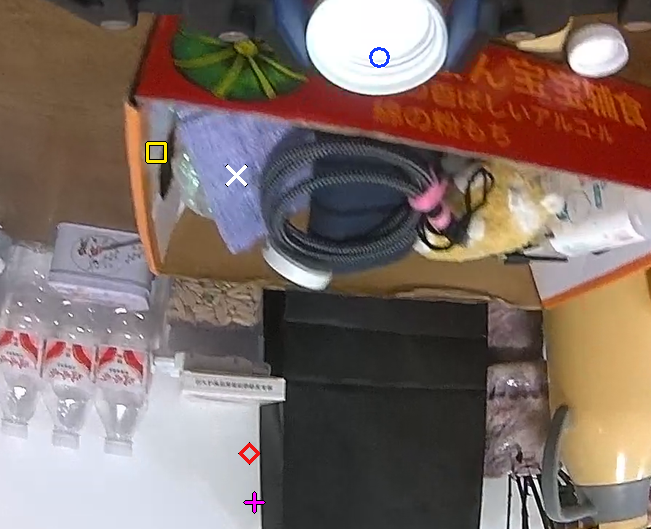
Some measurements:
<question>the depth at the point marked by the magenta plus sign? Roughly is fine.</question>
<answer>Roughly 61 cm from the viewpoint.</answer>
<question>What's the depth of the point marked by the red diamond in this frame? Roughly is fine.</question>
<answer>Its depth is about 63 cm.</answer>
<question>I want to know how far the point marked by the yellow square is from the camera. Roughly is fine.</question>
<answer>24 cm.</answer>
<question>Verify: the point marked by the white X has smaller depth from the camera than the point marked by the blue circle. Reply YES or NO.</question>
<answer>NO.</answer>
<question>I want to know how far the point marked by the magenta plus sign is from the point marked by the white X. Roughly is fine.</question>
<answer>That's roughly 49 cm.</answer>
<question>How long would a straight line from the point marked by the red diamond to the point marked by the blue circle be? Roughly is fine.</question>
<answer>Close to 59 cm.</answer>
